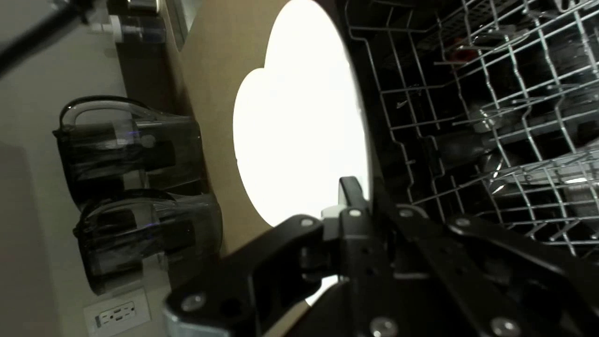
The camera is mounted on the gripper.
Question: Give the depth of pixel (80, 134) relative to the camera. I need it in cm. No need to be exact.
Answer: 65

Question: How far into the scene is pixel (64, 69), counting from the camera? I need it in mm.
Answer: 805

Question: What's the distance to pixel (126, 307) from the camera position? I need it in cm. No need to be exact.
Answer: 78

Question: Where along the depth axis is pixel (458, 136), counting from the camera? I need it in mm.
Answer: 544

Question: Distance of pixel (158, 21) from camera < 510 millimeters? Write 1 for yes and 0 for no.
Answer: 0

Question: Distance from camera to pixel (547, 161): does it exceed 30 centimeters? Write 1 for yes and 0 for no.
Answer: 1

